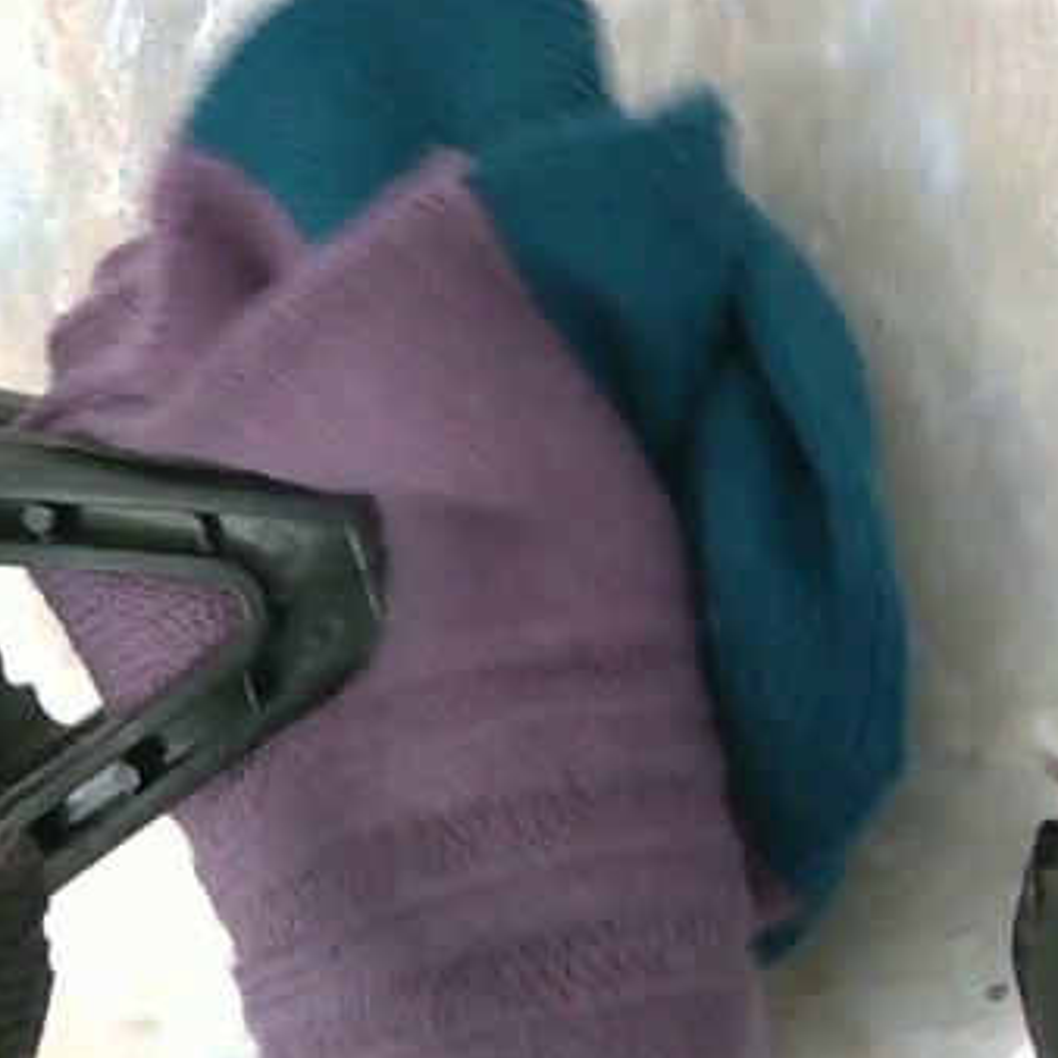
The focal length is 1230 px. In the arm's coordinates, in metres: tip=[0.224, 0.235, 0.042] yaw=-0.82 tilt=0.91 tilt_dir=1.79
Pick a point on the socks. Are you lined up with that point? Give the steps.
Socks: pixel (496, 759)
Spot straight below the gripper: (532, 893)
Offset right in the picture ≈ -0.004 m
Offset up in the picture ≈ 0.009 m
Picture right, in the arm's axes = (cos(yaw), sin(yaw)) = (cos(-0.82), sin(-0.82)) = (0.682, -0.731)
Picture up, in the arm's axes = (-sin(yaw), cos(yaw)) = (0.731, 0.682)
Move = offset right × picture right + offset up × picture up = -0.004 × (0.682, -0.731) + 0.009 × (0.731, 0.682) = (0.004, 0.009) m
New position = tip + move = (0.224, 0.235) + (0.004, 0.009) = (0.228, 0.244) m
Distance to move = √(0.004² + 0.009²) = 0.010 m
Lined up (within 0.02 m)? 0.010 < 0.02, so yes
